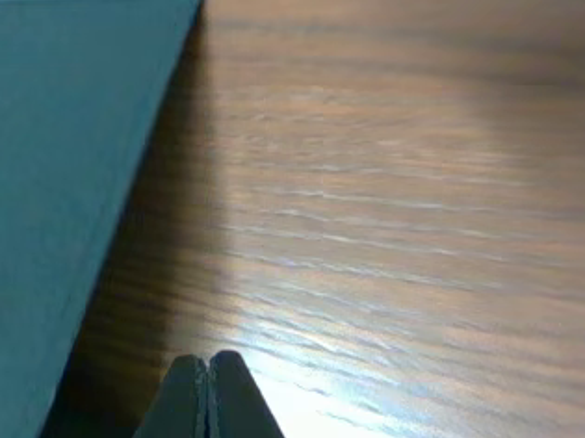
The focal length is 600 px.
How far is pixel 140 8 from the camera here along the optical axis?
0.732 ft

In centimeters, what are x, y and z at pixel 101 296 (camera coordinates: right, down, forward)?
(-7.5, 3.0, 22.9)

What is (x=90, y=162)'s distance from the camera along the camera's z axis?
194 mm

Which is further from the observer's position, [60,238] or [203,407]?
[60,238]

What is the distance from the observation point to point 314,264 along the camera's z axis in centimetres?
20.7

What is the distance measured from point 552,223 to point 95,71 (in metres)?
0.160

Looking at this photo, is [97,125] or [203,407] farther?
[97,125]

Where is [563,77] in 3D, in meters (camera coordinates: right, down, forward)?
(0.078, -0.042, 0.188)

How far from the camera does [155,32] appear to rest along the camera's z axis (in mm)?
217

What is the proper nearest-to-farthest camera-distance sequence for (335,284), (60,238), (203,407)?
1. (203,407)
2. (60,238)
3. (335,284)

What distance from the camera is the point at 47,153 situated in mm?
200

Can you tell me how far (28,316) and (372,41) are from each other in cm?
14.0

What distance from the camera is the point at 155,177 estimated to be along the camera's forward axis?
8.80 inches

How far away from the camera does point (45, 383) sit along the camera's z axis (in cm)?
16.2

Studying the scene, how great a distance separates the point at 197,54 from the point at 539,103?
0.376 ft

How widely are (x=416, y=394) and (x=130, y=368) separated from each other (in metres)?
0.103

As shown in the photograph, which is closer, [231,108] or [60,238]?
[60,238]

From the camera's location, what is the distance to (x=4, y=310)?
0.572ft

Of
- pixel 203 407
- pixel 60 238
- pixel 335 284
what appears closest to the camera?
pixel 203 407

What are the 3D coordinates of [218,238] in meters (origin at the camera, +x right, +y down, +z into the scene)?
(-0.027, 0.007, 0.217)

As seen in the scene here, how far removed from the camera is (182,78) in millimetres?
220

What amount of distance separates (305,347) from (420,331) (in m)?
0.038

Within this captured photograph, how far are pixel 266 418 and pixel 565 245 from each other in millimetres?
142
